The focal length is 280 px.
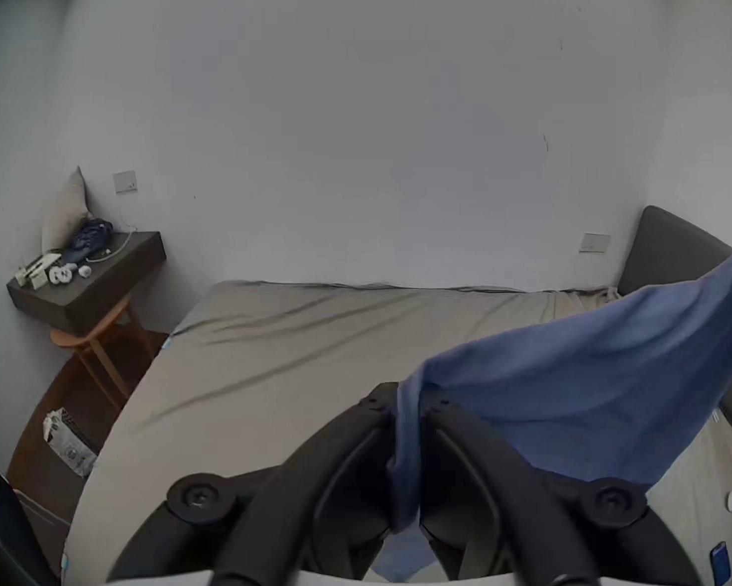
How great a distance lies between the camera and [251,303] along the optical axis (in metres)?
1.068

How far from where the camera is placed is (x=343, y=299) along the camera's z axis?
1096mm

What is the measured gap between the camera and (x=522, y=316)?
0.993m

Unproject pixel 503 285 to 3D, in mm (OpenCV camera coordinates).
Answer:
(597, -24, 1140)

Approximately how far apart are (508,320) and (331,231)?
752 millimetres

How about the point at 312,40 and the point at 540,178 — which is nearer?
the point at 312,40

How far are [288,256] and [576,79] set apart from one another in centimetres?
134.0

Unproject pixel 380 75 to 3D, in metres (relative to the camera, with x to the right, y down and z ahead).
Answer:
(0.021, -0.697, 0.736)

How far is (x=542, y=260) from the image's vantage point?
3.472 feet

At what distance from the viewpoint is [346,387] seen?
75.5 centimetres

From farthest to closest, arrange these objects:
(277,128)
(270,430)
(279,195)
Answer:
1. (279,195)
2. (277,128)
3. (270,430)

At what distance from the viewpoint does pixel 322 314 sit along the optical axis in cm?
102.2

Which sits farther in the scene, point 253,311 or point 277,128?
point 253,311

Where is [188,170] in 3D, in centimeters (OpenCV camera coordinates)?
(-73.6, -46.3, 94.4)

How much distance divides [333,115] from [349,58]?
0.677 ft

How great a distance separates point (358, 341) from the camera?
0.909 m

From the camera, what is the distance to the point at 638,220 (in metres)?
0.890

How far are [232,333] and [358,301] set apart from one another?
47.8 cm

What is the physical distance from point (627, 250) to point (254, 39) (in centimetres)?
187.8

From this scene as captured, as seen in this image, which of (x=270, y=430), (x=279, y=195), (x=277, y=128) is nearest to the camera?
(x=270, y=430)

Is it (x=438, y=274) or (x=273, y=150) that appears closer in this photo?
(x=273, y=150)

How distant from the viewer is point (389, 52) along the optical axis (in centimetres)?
68.6

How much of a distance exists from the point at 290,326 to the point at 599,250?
138.2 centimetres
